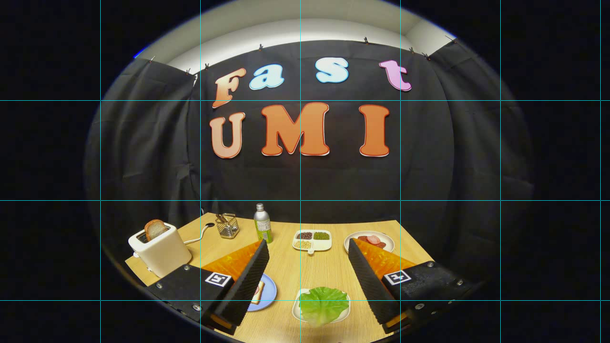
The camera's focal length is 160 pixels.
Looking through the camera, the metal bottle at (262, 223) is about 58.1 centimeters away.
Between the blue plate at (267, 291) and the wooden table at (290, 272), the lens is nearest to the blue plate.
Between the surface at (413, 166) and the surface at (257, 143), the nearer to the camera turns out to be the surface at (413, 166).
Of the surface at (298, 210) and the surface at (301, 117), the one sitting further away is the surface at (298, 210).
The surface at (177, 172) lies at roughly 87.8 centimeters from the camera.
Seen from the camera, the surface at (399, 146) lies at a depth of 70.9 centimeters.
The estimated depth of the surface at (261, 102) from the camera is 79.2 centimeters.
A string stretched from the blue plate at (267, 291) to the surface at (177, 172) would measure 112.4 centimeters.
